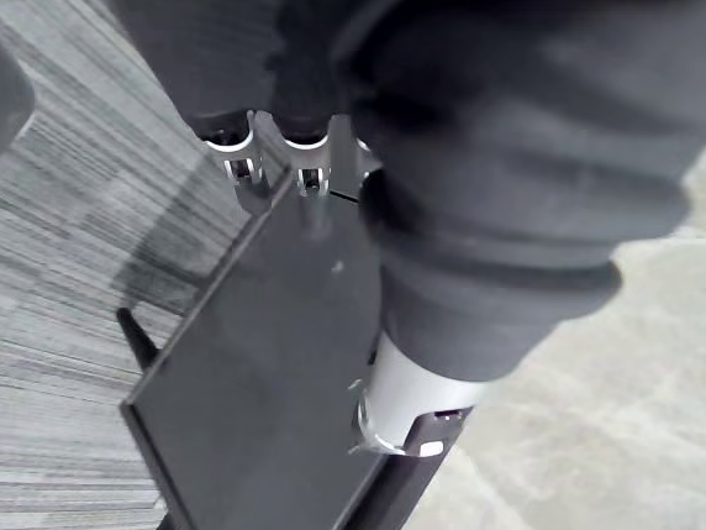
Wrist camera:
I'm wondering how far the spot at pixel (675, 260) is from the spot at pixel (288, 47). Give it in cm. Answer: approximately 26.8 centimeters
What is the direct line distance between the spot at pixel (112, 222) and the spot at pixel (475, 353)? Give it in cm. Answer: approximately 68.0 centimeters
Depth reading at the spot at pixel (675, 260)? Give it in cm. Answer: approximately 22.9 centimeters
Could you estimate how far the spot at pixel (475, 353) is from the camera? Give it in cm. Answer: approximately 7.9 centimeters
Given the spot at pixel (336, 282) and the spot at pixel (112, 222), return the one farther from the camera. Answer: the spot at pixel (112, 222)
